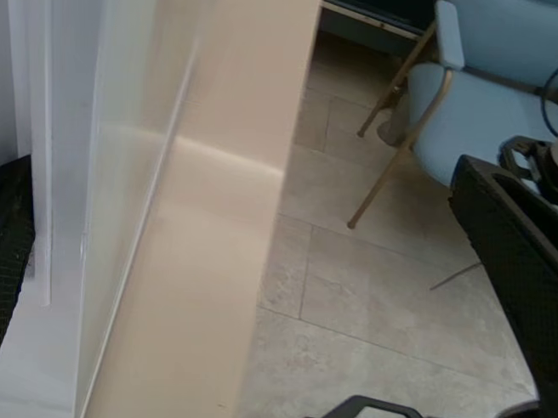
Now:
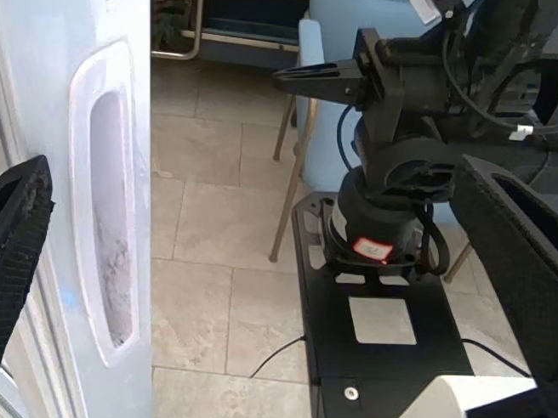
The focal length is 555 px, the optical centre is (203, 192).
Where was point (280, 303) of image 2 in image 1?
[355, 267]
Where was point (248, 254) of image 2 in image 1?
[328, 216]
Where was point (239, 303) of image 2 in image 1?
[317, 258]
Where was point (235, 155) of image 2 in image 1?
[321, 122]
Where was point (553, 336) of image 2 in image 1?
on the gripper
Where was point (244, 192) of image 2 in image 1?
[327, 157]
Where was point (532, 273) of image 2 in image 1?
on the gripper
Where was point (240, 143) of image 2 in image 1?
[327, 111]
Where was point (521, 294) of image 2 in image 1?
on the gripper
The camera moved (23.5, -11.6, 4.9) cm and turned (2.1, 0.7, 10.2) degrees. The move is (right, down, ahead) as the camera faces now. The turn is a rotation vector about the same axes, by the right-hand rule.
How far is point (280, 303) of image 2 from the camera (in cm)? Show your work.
Match in image 1: (355, 267)
Lens distortion: small
Without the rotation = (355, 267) rotated by (-2.1, -0.7, -10.2) degrees = (361, 260)
Shift in x = 361 - 280 = 81 px
Pixels from centre = 361 - 203 = 158 px
Depth = (focal length * move right - pixels from centre * move ahead) / shift = (555 * 23.5 - 158 * 4.9) / 81 = (13042.5 - 774.2) / 81 = 12268.3 / 81 = 151.5 cm
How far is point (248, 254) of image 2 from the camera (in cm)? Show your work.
Match in image 1: (328, 216)
Lens distortion: small
Without the rotation = (328, 216) rotated by (-2.1, -0.7, -10.2) degrees = (325, 214)
Shift in x = 325 - 248 = 77 px
Pixels from centre = 325 - 203 = 122 px
Depth = (focal length * move right - pixels from centre * move ahead) / shift = (555 * 23.5 - 122 * 4.9) / 77 = (13042.5 - 597.8) / 77 = 12444.7 / 77 = 161.6 cm
